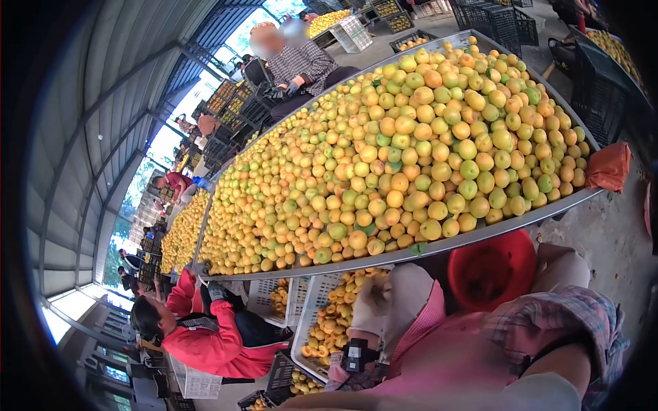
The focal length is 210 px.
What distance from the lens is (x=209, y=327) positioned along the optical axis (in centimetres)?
77.6

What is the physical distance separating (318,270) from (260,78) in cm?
306.7

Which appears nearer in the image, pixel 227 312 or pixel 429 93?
pixel 429 93

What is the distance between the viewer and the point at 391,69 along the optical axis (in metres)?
0.508

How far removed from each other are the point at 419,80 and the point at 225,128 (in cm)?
298.0

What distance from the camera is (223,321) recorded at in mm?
728

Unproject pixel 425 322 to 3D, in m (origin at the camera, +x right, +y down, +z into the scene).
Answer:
(0.187, 0.273, 0.420)

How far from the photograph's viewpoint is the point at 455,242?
0.424m

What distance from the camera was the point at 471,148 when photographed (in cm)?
42.0

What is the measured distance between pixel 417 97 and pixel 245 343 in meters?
1.145

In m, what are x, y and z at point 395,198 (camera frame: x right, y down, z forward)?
(0.130, -0.024, 0.543)

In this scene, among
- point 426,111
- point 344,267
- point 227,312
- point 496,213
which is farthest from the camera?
point 227,312

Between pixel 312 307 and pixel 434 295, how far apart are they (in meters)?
0.538

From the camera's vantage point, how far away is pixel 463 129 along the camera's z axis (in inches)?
17.22

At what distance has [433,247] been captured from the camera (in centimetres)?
44.6

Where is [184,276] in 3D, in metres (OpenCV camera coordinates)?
(-0.930, 0.396, 0.900)

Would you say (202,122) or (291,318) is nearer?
(291,318)

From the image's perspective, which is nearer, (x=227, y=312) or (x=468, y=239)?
(x=468, y=239)

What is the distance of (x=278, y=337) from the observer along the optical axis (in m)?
0.980

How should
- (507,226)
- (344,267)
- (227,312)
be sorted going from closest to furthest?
(507,226), (344,267), (227,312)

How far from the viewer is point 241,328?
74.6cm

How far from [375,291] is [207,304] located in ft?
3.672

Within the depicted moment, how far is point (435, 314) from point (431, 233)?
0.208 metres
